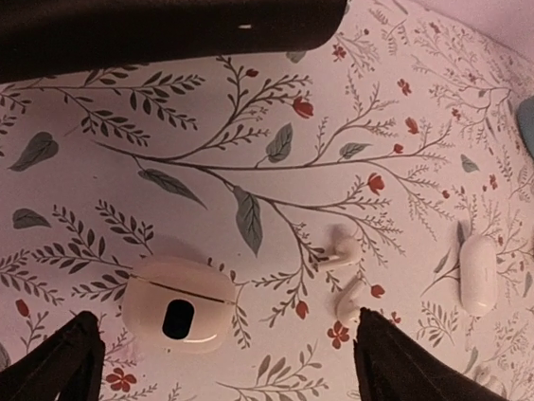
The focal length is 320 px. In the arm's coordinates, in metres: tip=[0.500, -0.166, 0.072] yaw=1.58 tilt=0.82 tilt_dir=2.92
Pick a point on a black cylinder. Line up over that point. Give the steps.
Black cylinder: pixel (48, 9)
Going straight down, the gripper lands at: (204, 316)
Gap right in the image ≈ -0.086 m
Gap up in the image ≈ 0.129 m
Image right, in the arm's axes = (cos(yaw), sin(yaw)) = (cos(1.58), sin(1.58)) = (-0.009, 1.000)
Image up, in the arm's axes = (-sin(yaw), cos(yaw)) = (-1.000, -0.009)
Move = gap right · image right + gap up · image up = -0.086 · (-0.009, 1.000) + 0.129 · (-1.000, -0.009) = (-0.128, -0.087) m
Goal = tip + move = (0.500, -0.166) + (-0.128, -0.087) = (0.372, -0.253) m
Distance to move = √((-0.128)² + (-0.087)²) = 0.155 m
Lined up already (within 0.02 m)? 0.155 ≥ 0.02, so no
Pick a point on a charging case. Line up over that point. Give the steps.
Charging case: pixel (179, 300)
Going straight down, the gripper lands at: (204, 316)
Gap right in the image ≈ -0.011 m
Gap up in the image ≈ 0.007 m
Image right, in the arm's axes = (cos(yaw), sin(yaw)) = (cos(1.58), sin(1.58)) = (-0.009, 1.000)
Image up, in the arm's axes = (-sin(yaw), cos(yaw)) = (-1.000, -0.009)
Move = gap right · image right + gap up · image up = -0.011 · (-0.009, 1.000) + 0.007 · (-1.000, -0.009) = (-0.007, -0.011) m
Goal = tip + move = (0.500, -0.166) + (-0.007, -0.011) = (0.493, -0.177) m
Distance to move = √((-0.007)² + (-0.011)²) = 0.013 m
Lined up already (within 0.02 m)? 0.013 < 0.02, so yes
